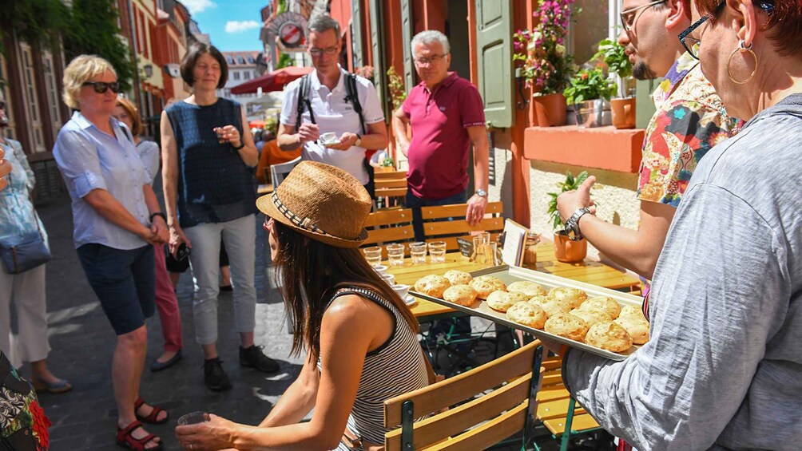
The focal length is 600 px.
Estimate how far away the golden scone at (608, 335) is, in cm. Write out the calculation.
Edges: (588, 330), (632, 344)
Real size ~ 11.7 cm
Size in the image = sqrt((632 - 588)**2 + (344 - 330)**2) = 46 px
Depth = focal length * real size / size in the image = 600 * 11.7 / 46 = 152.6 cm
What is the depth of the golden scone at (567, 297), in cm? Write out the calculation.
Edges: (550, 289), (580, 305)
Real size ~ 11.3 cm
Size in the image = sqrt((580 - 550)**2 + (305 - 289)**2) = 34 px
Depth = focal length * real size / size in the image = 600 * 11.3 / 34 = 199.4 cm
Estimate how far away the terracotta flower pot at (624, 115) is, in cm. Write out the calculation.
Edges: (622, 97), (622, 129)
Real size ~ 19.0 cm
Size in the image = 129 - 97 = 32 px
Depth = focal length * real size / size in the image = 600 * 19.0 / 32 = 356.2 cm
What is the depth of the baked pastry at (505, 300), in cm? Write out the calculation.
Edges: (489, 294), (525, 300)
Real size ~ 12.4 cm
Size in the image = sqrt((525 - 489)**2 + (300 - 294)**2) = 36 px
Depth = focal length * real size / size in the image = 600 * 12.4 / 36 = 206.7 cm
